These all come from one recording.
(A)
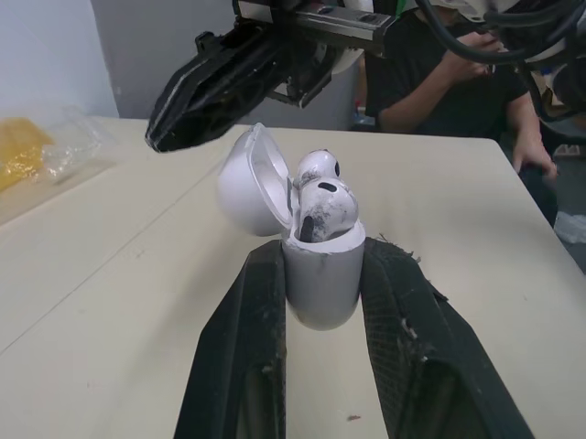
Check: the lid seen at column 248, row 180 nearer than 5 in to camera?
yes

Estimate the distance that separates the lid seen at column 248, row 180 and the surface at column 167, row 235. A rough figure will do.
around 12 in

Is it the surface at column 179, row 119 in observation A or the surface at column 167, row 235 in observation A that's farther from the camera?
the surface at column 167, row 235 in observation A

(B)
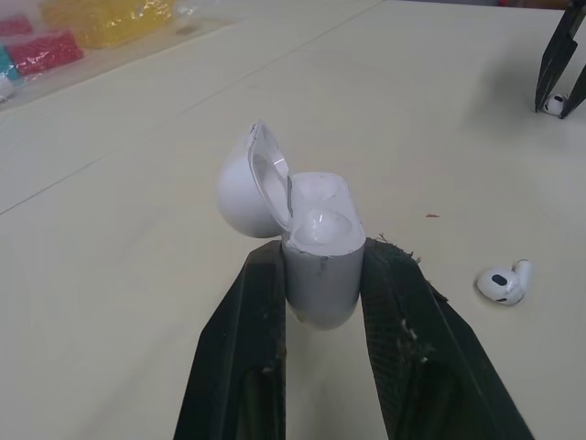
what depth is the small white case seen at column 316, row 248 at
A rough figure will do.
around 3 in

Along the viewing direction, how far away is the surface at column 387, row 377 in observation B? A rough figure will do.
around 3 in

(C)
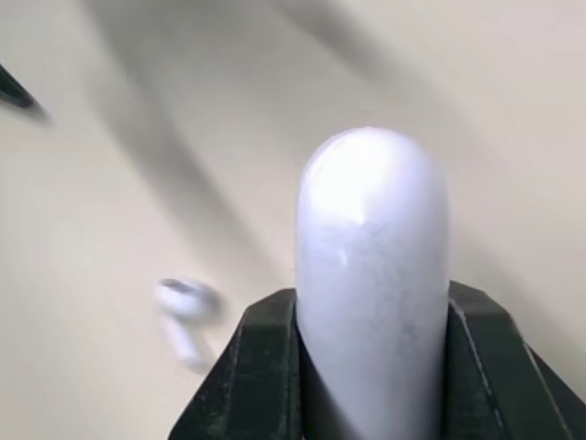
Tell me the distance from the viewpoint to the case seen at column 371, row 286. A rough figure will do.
around 3 in

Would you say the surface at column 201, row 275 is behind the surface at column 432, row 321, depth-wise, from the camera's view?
yes

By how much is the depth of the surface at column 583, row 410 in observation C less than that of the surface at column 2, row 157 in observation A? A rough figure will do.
14 in

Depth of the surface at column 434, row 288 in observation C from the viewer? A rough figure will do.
around 3 in

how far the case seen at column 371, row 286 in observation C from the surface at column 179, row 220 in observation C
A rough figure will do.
around 6 in

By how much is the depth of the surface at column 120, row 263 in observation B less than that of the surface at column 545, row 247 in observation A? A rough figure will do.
5 in

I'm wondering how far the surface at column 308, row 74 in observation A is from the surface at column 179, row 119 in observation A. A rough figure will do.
around 3 in

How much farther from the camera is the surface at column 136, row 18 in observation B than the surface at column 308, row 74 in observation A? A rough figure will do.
12 in

